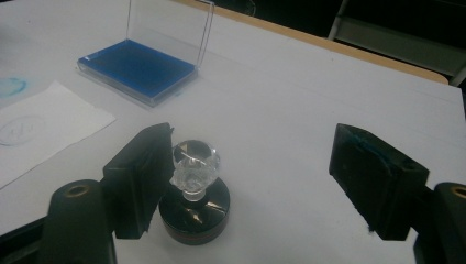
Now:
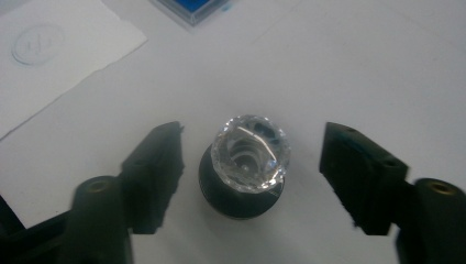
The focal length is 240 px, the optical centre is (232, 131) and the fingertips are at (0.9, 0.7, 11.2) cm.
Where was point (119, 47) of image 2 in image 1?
[92, 126]
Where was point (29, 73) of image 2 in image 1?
[10, 151]
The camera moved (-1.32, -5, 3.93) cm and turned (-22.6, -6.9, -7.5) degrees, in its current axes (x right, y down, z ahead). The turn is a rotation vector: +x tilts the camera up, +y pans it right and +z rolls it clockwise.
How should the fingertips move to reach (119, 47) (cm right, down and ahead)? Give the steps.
In image 1: (92, 126)
Lens distortion: small
Without the rotation = (92, 126) rotated by (22.6, 6.9, 7.5) degrees = (125, 11)
Parallax in y = 11 - 47 = -36 px
Pixels from centre = 11 - 131 = -120 px
Depth = (focal length * move down - pixels from centre * move ahead) / parallax = (240 * (-5) - (-120) * 3.93) / (-36) = (-1200 - (-471.6)) / (-36) = -728.4 / (-36) = 20.2 cm
Right of the camera = (x - centre x) * depth / focal length = (119 - 232) * 20.2 / 240 = -9.5 cm
Down from the camera = (y - centre y) * depth / focal length = (47 - 131) * 20.2 / 240 = -7.1 cm
From the fingertips = (right, down, depth) - fingertips = (-9.5, -7.1, 20.2) - (0.9, 0.7, 11.2) = (-10.4, -7.8, 9.0) cm
Between the fingers? no
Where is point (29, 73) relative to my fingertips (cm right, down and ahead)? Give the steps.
In image 1: (10, 151)
Lens distortion: small
Without the rotation = (10, 151) rotated by (22.6, 6.9, 7.5) degrees = (51, 29)
Parallax in y = 29 - 73 = -44 px
Pixels from centre = 29 - 131 = -102 px
Depth = (focal length * move down - pixels from centre * move ahead) / parallax = (240 * (-5) - (-102) * 3.93) / (-44) = (-1200 - (-400.86)) / (-44) = -799.14 / (-44) = 18.2 cm
Right of the camera ≈ -15.6 cm
Down from the camera ≈ -4.5 cm
From the fingertips = (right, down, depth) - fingertips = (-15.6, -4.5, 18.2) - (0.9, 0.7, 11.2) = (-16.5, -5.2, 7.0) cm
Between the fingers? no
